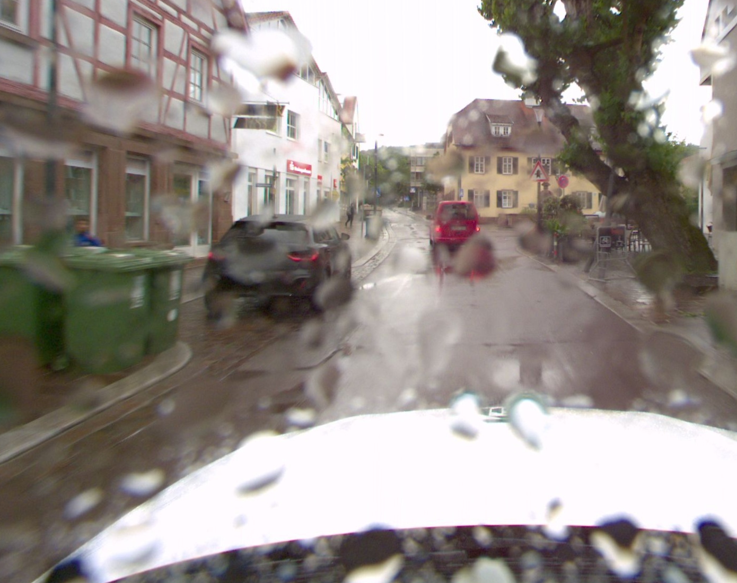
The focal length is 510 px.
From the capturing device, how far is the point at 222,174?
14.5 m

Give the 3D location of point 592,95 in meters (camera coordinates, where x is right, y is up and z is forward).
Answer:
(4.57, 3.93, 9.41)

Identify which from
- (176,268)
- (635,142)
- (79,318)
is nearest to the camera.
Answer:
(79,318)

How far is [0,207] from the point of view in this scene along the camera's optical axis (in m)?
9.30

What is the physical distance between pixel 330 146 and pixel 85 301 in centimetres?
3826

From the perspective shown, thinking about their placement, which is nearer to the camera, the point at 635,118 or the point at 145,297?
the point at 145,297

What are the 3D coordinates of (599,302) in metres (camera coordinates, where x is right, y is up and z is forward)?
(3.77, -0.22, 7.87)

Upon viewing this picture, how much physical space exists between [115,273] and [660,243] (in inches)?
381

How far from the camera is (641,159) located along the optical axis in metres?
9.35

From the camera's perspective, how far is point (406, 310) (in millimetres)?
8069

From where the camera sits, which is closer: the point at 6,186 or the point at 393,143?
the point at 6,186

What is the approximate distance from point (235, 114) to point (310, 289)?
8.46 meters

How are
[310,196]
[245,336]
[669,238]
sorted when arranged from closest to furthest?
1. [245,336]
2. [669,238]
3. [310,196]

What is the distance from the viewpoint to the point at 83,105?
9.94m

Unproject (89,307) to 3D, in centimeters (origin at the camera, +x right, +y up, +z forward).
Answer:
(-245, -8, 562)

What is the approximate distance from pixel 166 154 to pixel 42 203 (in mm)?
3252

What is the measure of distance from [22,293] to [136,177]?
692 cm

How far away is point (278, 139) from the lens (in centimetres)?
2842

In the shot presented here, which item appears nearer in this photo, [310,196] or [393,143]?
[310,196]

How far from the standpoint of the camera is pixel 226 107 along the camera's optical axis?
14371 mm

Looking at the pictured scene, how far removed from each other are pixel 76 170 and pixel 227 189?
14.4ft

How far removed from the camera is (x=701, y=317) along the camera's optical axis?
20.4 ft

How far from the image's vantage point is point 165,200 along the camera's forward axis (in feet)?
40.4
